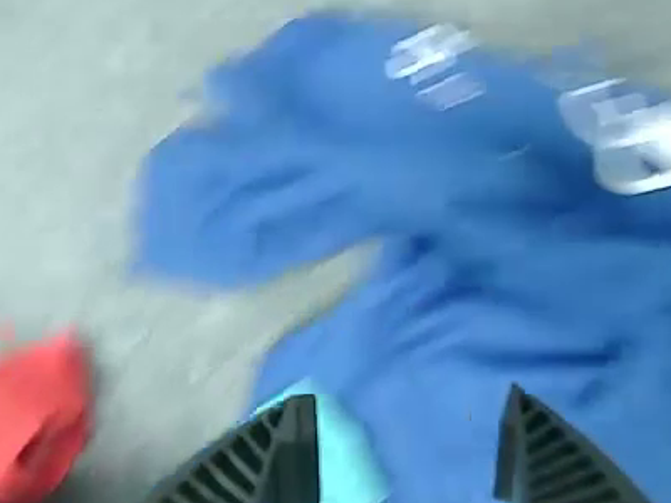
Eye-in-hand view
what depth is the blue shirt at (634, 287) at
Give it in centimetres.
27.6
Please verify whether the lens is less than 20 cm from the spot at pixel (66, 260). Write 1 for yes and 0 for no.
0
Please determine how far apart the blue shirt at (634, 287) and the spot at pixel (66, 260) are. Give it in centimetres.
25.3
What distance separates the spot at pixel (663, 79) from the camera in centimetres?
28.8
